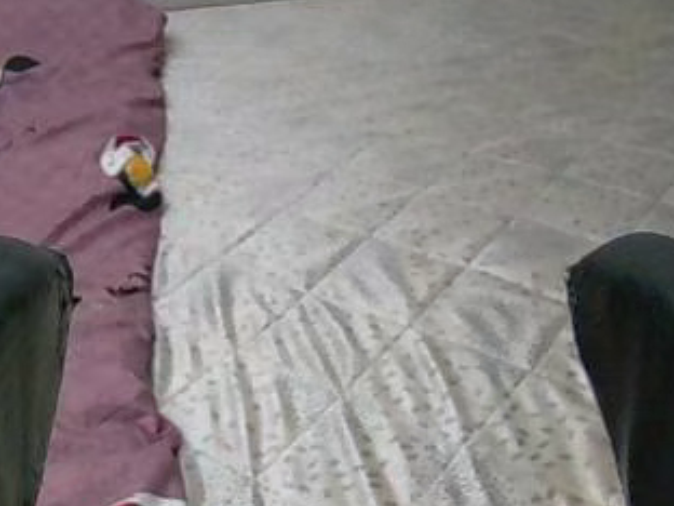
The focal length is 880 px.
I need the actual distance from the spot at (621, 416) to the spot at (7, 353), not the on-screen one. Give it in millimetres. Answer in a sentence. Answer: The spot at (621, 416) and the spot at (7, 353) are 65 millimetres apart.
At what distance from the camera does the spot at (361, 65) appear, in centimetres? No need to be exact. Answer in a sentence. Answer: The distance from the camera to the spot at (361, 65) is 109 centimetres.
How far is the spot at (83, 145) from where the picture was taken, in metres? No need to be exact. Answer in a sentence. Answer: From the lens, the spot at (83, 145) is about 0.86 metres away.
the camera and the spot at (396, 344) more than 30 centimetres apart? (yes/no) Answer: yes
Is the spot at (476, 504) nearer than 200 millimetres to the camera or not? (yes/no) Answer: no
